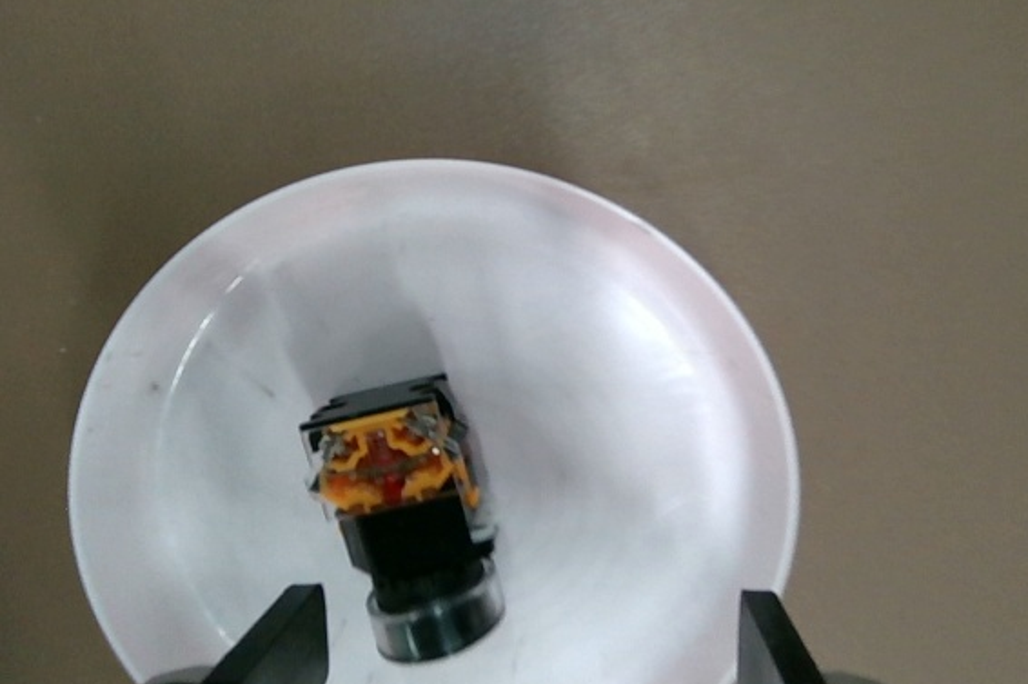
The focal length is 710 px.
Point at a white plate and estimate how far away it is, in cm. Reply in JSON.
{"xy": [614, 385], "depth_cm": 19.1}
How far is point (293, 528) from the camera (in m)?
0.194
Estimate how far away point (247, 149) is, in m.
0.173
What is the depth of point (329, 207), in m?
0.167
